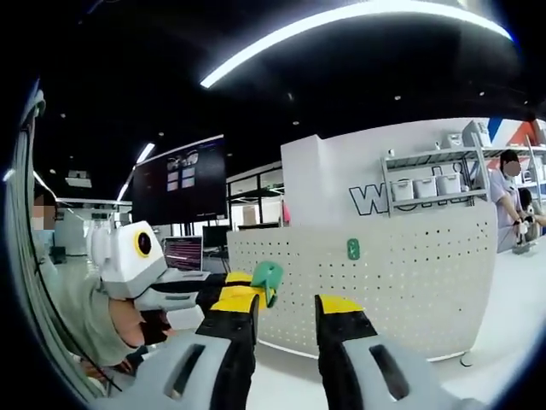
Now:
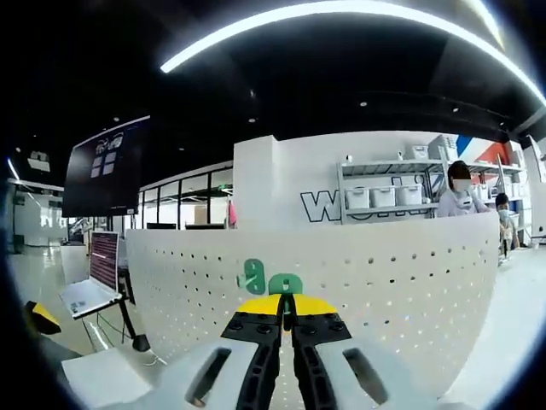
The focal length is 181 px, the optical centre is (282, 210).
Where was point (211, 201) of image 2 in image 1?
[262, 201]
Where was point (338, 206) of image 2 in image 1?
[384, 198]
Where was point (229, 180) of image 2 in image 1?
[277, 180]
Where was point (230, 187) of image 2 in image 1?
[280, 186]
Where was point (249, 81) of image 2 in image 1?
[288, 87]
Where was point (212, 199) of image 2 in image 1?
[263, 199]
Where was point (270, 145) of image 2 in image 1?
[316, 144]
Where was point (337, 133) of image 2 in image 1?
[377, 128]
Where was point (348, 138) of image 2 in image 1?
[388, 132]
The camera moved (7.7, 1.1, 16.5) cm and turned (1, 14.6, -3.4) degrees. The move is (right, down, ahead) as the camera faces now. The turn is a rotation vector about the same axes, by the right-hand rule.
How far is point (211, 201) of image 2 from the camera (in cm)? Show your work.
Same point in image 1: (262, 201)
Lens distortion: small
Corrected for the turn = (262, 201) rotated by (-1, -14.6, 3.4) degrees = (213, 201)
Shift in x = 213 − 211 = 2 px, too small to triangulate
Estimated depth ≈ 393.4 cm
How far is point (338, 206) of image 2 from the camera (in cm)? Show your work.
Same point in image 1: (384, 198)
Lens distortion: too large to triangulate
Estimated depth ≈ 261.2 cm
